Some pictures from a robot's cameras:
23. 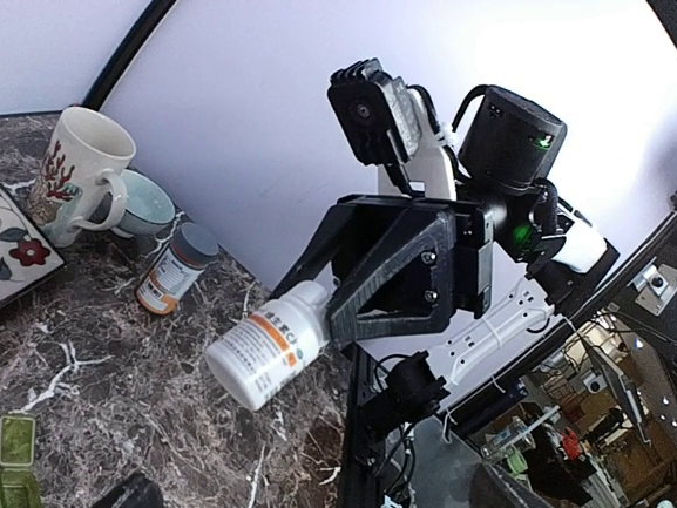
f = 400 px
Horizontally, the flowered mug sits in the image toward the left.
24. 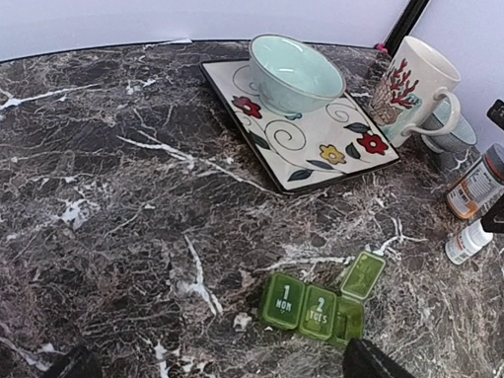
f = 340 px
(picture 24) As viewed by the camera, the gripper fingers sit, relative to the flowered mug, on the left.
